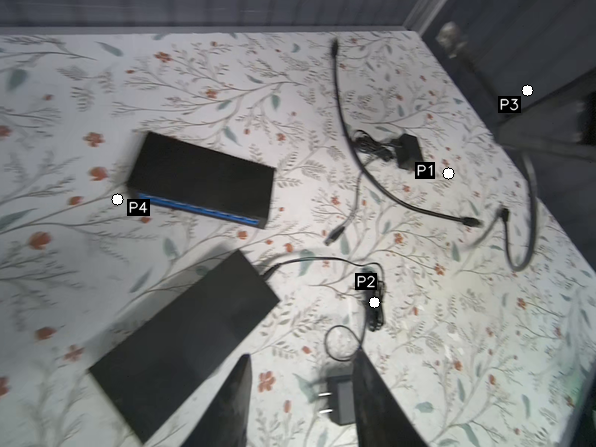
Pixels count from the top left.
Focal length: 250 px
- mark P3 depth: 52.4 cm
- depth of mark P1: 45.5 cm
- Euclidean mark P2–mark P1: 30.0 cm
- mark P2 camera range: 29.4 cm
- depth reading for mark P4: 25.7 cm
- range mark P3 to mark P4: 76.2 cm
